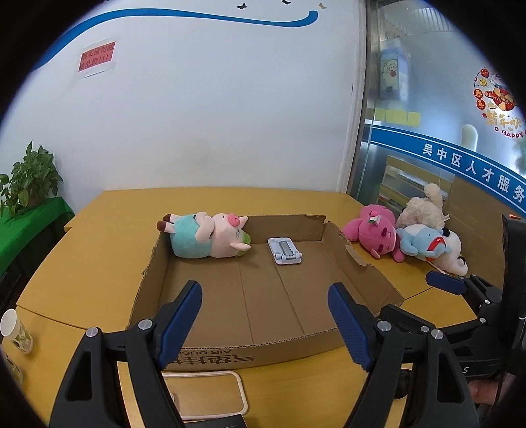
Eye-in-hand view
(1) Seen from the camera, does reaching the pink plush at (375, 230) from its right put the hand between the pig plush at (200, 235) and the pink plush at (375, 230)?
(A) yes
(B) no
Solution: B
(2) If I nudge the pink plush at (375, 230) away from the pig plush at (200, 235), which way does it travel in the photo, left or right?
(A) left
(B) right
Solution: B
